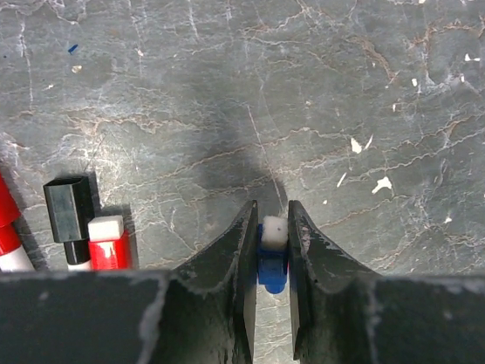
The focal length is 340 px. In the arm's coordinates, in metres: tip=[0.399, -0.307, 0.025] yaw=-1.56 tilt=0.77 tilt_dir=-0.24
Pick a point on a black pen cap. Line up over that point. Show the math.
Black pen cap: pixel (68, 206)
Where the gripper would land: (273, 207)
Offset right in the image ≈ -0.080 m
Offset up in the image ≈ 0.007 m
Image right, in the arm's axes = (cos(yaw), sin(yaw)) = (cos(-1.56), sin(-1.56)) = (0.011, -1.000)
Image up, in the arm's axes = (-sin(yaw), cos(yaw)) = (1.000, 0.011)
Move = offset right · image right + offset up · image up = -0.080 · (0.011, -1.000) + 0.007 · (1.000, 0.011) = (0.006, 0.080) m
Target = tip + move = (0.399, -0.307) + (0.006, 0.080) = (0.405, -0.227) m
Distance to move = √(0.006² + 0.080²) = 0.080 m
Lined up already (within 0.02 m)? 0.080 ≥ 0.02, so no
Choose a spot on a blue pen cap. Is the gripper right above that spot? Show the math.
Blue pen cap: pixel (271, 271)
Where the gripper would land: (273, 207)
Offset right in the image ≈ -0.004 m
Offset up in the image ≈ -0.022 m
Image right, in the arm's axes = (cos(yaw), sin(yaw)) = (cos(-1.56), sin(-1.56)) = (0.011, -1.000)
Image up, in the arm's axes = (-sin(yaw), cos(yaw)) = (1.000, 0.011)
Move = offset right · image right + offset up · image up = -0.004 · (0.011, -1.000) + (-0.022) · (1.000, 0.011) = (-0.022, 0.004) m
Target = tip + move = (0.399, -0.307) + (-0.022, 0.004) = (0.377, -0.303) m
Distance to move = √((-0.022)² + 0.004²) = 0.022 m
Lined up (within 0.02 m)? 0.022 ≥ 0.02, so no
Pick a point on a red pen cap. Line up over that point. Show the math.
Red pen cap: pixel (3, 202)
Where the gripper would land: (273, 207)
Offset right in the image ≈ -0.103 m
Offset up in the image ≈ 0.009 m
Image right, in the arm's axes = (cos(yaw), sin(yaw)) = (cos(-1.56), sin(-1.56)) = (0.011, -1.000)
Image up, in the arm's axes = (-sin(yaw), cos(yaw)) = (1.000, 0.011)
Move = offset right · image right + offset up · image up = -0.103 · (0.011, -1.000) + 0.009 · (1.000, 0.011) = (0.008, 0.103) m
Target = tip + move = (0.399, -0.307) + (0.008, 0.103) = (0.407, -0.204) m
Distance to move = √(0.008² + 0.103²) = 0.103 m
Lined up already (within 0.02 m)? 0.103 ≥ 0.02, so no
